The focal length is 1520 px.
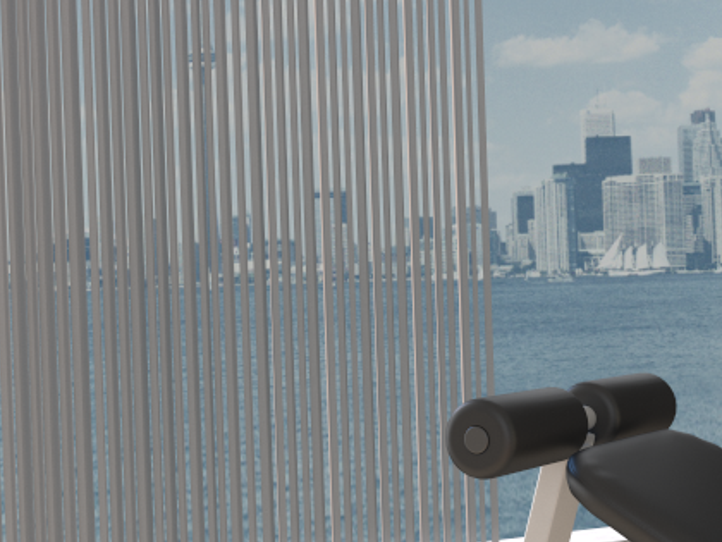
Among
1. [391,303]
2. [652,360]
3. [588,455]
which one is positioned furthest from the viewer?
[652,360]

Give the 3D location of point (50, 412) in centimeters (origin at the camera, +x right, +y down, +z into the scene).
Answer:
(-58, 27, 288)

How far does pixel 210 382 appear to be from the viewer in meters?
3.04

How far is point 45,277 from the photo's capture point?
288 centimetres

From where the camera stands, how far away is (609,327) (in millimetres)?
32236

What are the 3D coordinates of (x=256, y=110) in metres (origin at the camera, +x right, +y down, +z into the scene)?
(-0.21, -0.32, 3.09)

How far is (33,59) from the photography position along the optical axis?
2.89m

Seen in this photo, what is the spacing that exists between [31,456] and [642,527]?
5.58ft

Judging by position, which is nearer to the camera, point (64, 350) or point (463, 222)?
point (64, 350)

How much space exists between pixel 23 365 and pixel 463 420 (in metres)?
1.54

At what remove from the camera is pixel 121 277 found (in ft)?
9.67

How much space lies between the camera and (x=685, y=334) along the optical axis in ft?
105

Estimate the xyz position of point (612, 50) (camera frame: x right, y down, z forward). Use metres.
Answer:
(5.34, -4.66, 32.29)

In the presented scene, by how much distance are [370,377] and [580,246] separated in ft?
96.8

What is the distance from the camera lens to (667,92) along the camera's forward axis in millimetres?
32197

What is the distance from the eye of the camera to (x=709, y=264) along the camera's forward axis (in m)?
32.1

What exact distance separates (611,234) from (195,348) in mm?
29771

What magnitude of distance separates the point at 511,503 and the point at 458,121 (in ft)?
97.4

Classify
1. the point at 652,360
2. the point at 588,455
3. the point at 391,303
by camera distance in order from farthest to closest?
the point at 652,360 > the point at 391,303 > the point at 588,455

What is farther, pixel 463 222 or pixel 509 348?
pixel 509 348

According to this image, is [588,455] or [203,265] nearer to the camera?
[588,455]

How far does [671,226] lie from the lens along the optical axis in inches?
1266

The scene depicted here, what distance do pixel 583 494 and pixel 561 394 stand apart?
6.0 inches
